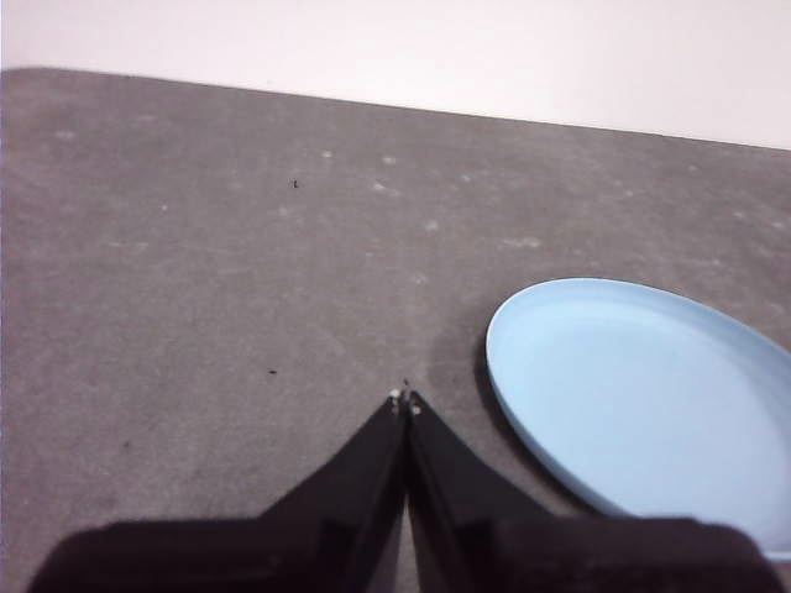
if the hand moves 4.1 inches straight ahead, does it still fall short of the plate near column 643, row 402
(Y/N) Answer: Y
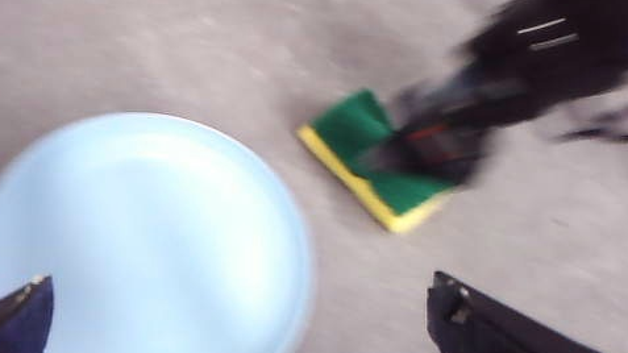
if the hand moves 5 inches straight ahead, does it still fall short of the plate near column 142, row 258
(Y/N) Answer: Y
